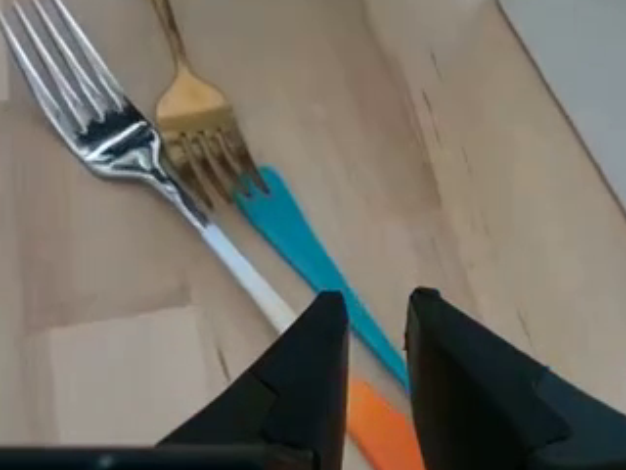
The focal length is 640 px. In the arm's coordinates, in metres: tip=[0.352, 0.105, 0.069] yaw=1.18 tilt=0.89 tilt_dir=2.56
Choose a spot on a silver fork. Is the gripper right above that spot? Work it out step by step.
Silver fork: pixel (92, 114)
Where the gripper would land: (293, 413)
Offset right in the image ≈ -0.070 m
Offset up in the image ≈ 0.090 m
Image right, in the arm's axes = (cos(yaw), sin(yaw)) = (cos(1.18), sin(1.18)) = (0.381, 0.925)
Image up, in the arm's axes = (-sin(yaw), cos(yaw)) = (-0.925, 0.381)
Move = offset right × image right + offset up × image up = -0.070 × (0.381, 0.925) + 0.090 × (-0.925, 0.381) = (-0.110, -0.030) m
Goal = tip + move = (0.352, 0.105) + (-0.110, -0.030) = (0.242, 0.075) m
Distance to move = √((-0.110)² + (-0.030)²) = 0.114 m
Lined up (within 0.02 m)? 0.114 ≥ 0.02, so no
